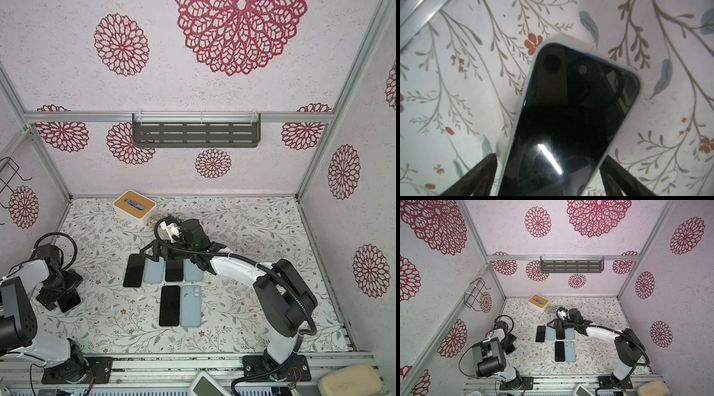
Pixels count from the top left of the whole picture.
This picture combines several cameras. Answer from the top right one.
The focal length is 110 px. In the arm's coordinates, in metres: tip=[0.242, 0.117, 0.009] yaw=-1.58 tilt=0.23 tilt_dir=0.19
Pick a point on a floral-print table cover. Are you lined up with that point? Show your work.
Floral-print table cover: pixel (451, 85)
Where the gripper would land: (549, 159)
Error right in the image ≈ -0.077 m
Error up in the image ≈ 0.060 m
Image right, in the arm's axes = (cos(yaw), sin(yaw)) = (cos(-1.58), sin(-1.58)) = (-0.009, -1.000)
Image up, in the arm's axes = (-sin(yaw), cos(yaw)) = (1.000, -0.009)
Move = error right · image right + error up · image up = -0.077 · (-0.009, -1.000) + 0.060 · (1.000, -0.009) = (0.061, 0.076) m
New position = tip + move = (0.242, 0.117) + (0.061, 0.076) = (0.303, 0.193) m
Length of the move = √(0.061² + 0.076²) = 0.097 m
Lined up (within 0.02 m)? 0.097 ≥ 0.02, so no
